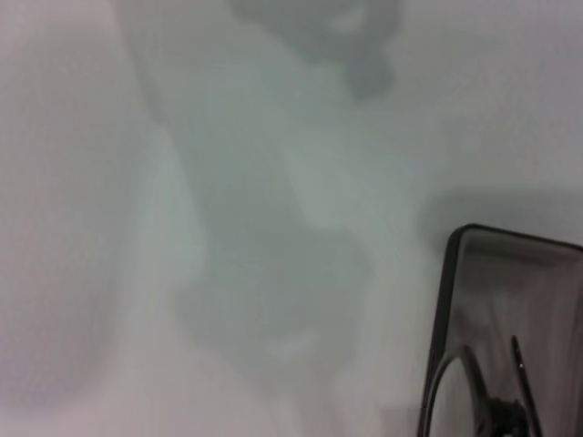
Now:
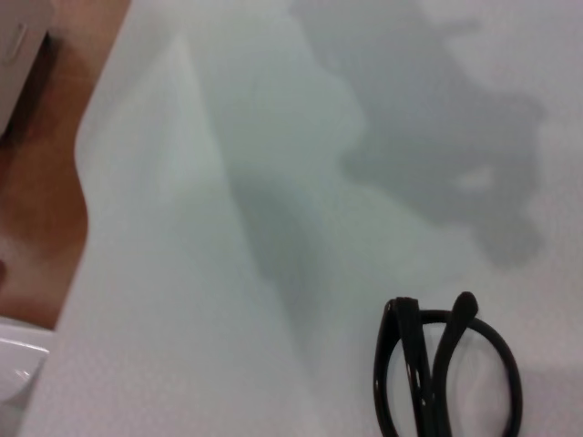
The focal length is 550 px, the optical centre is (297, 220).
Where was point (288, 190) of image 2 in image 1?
[115, 52]
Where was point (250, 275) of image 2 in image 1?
[82, 130]
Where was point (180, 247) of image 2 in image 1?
[17, 104]
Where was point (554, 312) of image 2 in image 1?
[332, 160]
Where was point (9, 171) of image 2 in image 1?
out of view
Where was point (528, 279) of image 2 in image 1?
[316, 133]
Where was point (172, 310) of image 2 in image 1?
[14, 161]
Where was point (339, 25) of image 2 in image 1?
out of view
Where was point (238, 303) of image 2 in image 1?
[72, 154]
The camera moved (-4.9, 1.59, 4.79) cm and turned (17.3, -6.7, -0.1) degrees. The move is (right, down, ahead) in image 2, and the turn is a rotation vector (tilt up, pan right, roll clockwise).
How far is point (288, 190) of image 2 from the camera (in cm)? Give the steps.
Match in image 1: (115, 52)
Lens distortion: small
With the camera's turn undone = (115, 52) rotated by (-17.3, 6.7, 0.1) degrees = (191, 225)
Shift in x = 191 - 288 = -97 px
Pixels from centre = 191 - 297 = -106 px
Depth = (focal length * move right - pixels from centre * move ahead) / shift = (550 * (-4.9) - (-106) * 4.79) / (-97) = (-2695 - (-507.74)) / (-97) = -2187.26 / (-97) = 22.5 cm
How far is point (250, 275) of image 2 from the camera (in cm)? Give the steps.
Match in image 1: (82, 130)
Lens distortion: small
With the camera's turn undone = (82, 130) rotated by (-17.3, 6.7, 0.1) degrees = (154, 297)
Shift in x = 154 - 250 = -96 px
Pixels from centre = 154 - 297 = -143 px
Depth = (focal length * move right - pixels from centre * move ahead) / shift = (550 * (-4.9) - (-143) * 4.79) / (-96) = (-2695 - (-684.97)) / (-96) = -2010.03 / (-96) = 20.9 cm
